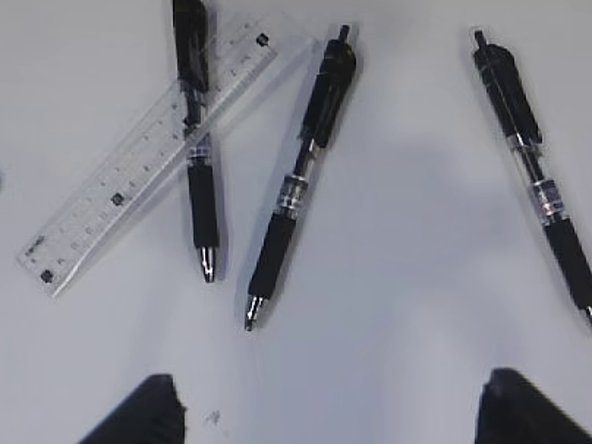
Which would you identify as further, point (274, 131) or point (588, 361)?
point (274, 131)

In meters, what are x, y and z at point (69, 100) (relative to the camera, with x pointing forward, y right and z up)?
(0.360, -0.110, 0.059)

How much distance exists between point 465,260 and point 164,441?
233mm

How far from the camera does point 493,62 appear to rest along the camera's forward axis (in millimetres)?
319

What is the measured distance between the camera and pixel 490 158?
0.322 metres

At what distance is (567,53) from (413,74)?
0.227 ft

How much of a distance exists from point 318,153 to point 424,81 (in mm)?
59

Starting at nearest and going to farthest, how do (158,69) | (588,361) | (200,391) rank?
(588,361), (200,391), (158,69)

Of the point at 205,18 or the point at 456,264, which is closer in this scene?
the point at 456,264

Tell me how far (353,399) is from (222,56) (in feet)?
0.562

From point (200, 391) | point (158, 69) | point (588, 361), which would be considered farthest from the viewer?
point (158, 69)

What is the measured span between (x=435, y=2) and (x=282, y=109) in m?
0.087

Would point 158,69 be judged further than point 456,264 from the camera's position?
Yes

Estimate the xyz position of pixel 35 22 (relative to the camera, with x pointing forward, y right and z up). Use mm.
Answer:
(370, -129, 99)

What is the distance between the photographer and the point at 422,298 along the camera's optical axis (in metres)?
0.317

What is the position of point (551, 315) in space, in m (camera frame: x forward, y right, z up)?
(0.307, 0.111, -0.041)

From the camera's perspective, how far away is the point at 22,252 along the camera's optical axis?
0.352 metres

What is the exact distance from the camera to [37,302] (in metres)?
0.347

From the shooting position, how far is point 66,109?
14.17 inches

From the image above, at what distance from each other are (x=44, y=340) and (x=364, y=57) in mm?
200

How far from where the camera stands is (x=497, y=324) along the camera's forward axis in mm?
310

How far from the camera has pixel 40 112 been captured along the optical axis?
362mm

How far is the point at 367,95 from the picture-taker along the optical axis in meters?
0.336
